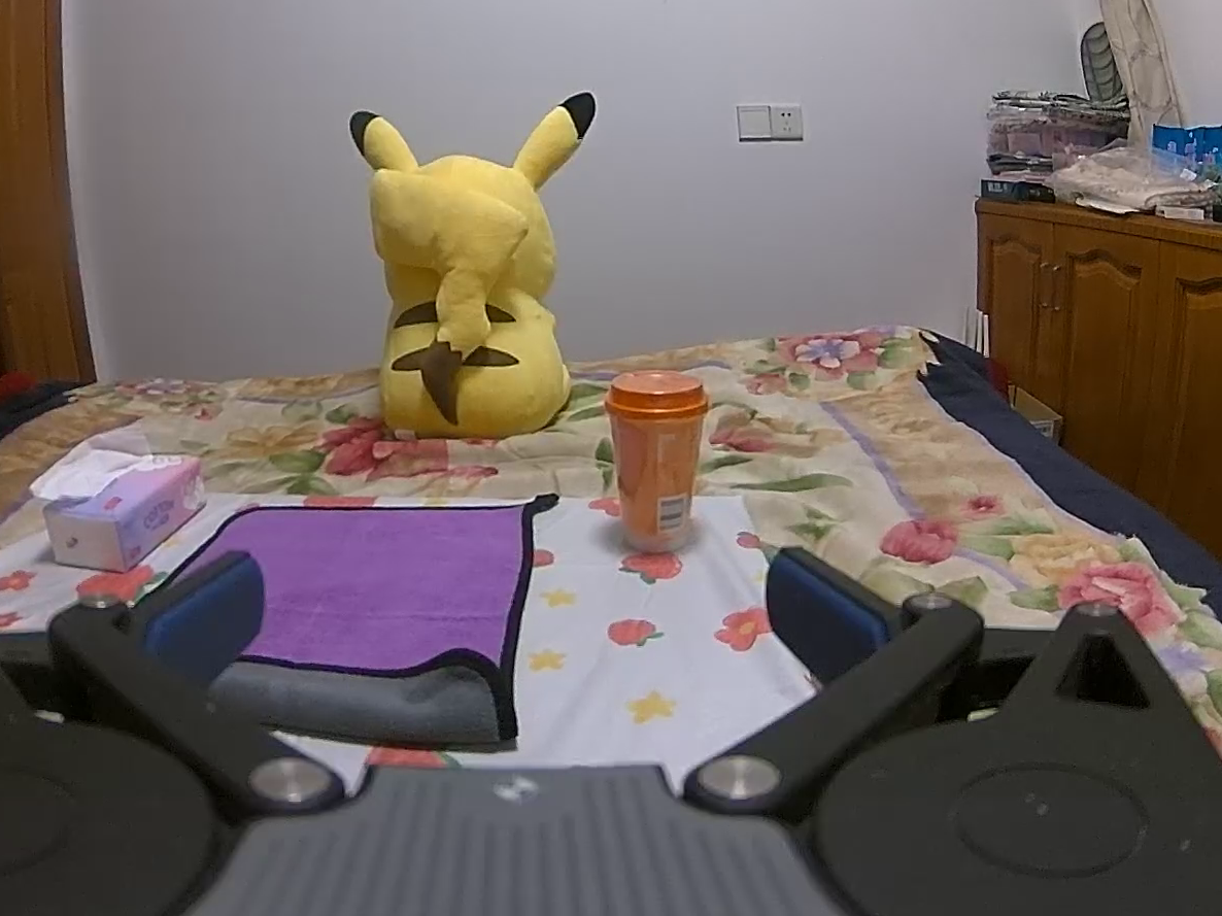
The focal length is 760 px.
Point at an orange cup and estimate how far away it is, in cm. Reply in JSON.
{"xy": [655, 410], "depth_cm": 56.3}
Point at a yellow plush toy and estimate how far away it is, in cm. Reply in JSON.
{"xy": [461, 229], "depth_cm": 87.3}
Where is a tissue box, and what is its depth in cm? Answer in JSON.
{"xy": [105, 531], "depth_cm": 57.5}
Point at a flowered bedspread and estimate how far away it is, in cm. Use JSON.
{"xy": [844, 462], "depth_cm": 77.0}
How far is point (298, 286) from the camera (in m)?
1.977
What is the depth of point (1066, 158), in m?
1.367
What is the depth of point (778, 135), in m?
1.776
